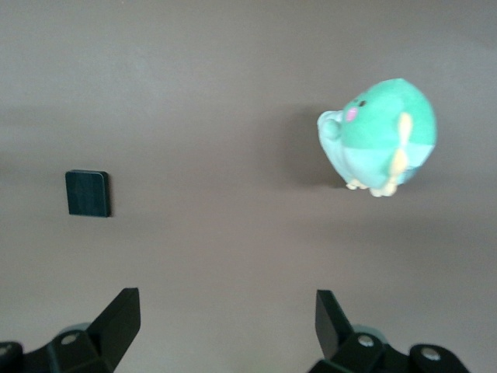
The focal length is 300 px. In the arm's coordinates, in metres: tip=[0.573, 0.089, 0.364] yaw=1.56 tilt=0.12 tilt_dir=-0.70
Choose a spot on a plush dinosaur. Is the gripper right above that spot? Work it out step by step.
Plush dinosaur: pixel (380, 135)
Going straight down, the gripper lands at: (258, 178)
Error right in the image: about 0.140 m
Error up in the image: about 0.079 m
Image right, in the arm's axes = (cos(yaw), sin(yaw)) = (cos(1.56), sin(1.56)) = (0.011, 1.000)
Image up, in the arm's axes = (-sin(yaw), cos(yaw)) = (-1.000, 0.011)
Move = error right * image right + error up * image up = 0.140 * (0.011, 1.000) + 0.079 * (-1.000, 0.011) = (-0.077, 0.141) m
Target = tip + move = (0.573, 0.089) + (-0.077, 0.141) = (0.496, 0.230) m
Length of the move = sqrt((-0.077)^2 + 0.141^2) = 0.161 m
Lined up (within 0.02 m)? 0.161 >= 0.02, so no
